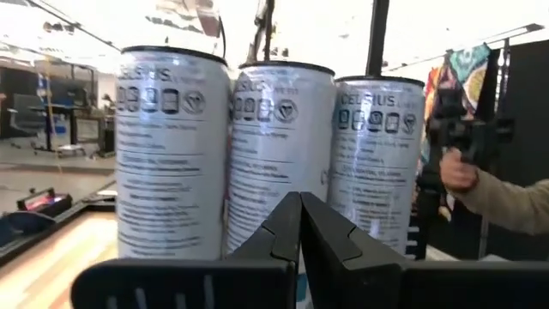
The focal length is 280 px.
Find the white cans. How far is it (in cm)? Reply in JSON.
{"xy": [274, 154], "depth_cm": 14.2}
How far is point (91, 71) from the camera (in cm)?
513.2
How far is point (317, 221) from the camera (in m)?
0.078
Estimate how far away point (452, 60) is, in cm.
241.3
